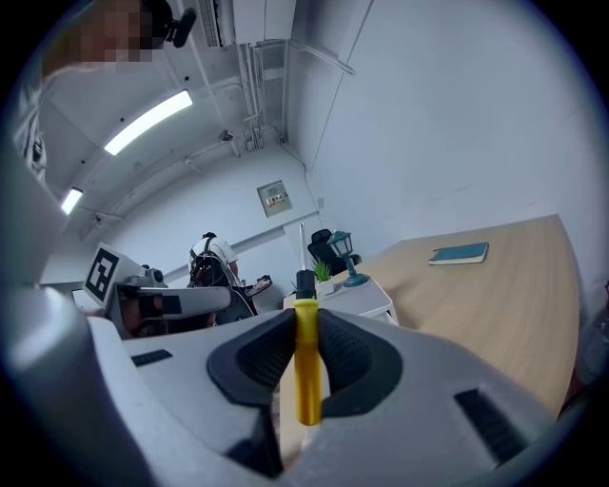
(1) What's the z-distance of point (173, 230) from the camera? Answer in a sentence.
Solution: Point (173, 230) has a depth from the camera of 2.114 metres.
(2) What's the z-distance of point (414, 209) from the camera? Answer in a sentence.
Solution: Point (414, 209) has a depth from the camera of 0.813 metres.
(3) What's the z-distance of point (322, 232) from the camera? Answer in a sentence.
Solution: Point (322, 232) has a depth from the camera of 2.226 metres.
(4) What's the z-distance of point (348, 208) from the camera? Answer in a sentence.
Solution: Point (348, 208) has a depth from the camera of 1.660 metres.
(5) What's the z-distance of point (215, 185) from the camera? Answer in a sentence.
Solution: Point (215, 185) has a depth from the camera of 2.285 metres.
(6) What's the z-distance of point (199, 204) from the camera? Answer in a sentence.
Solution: Point (199, 204) has a depth from the camera of 2.222 metres.
